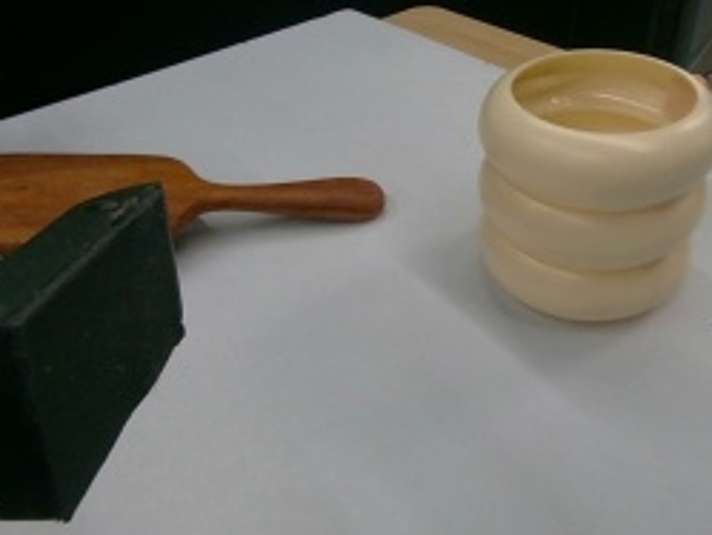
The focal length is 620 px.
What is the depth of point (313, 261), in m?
0.341
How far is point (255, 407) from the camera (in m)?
0.267
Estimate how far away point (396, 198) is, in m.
0.381
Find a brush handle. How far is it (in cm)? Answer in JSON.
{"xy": [327, 198], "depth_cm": 35.6}
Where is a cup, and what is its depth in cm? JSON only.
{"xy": [621, 173], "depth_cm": 23.7}
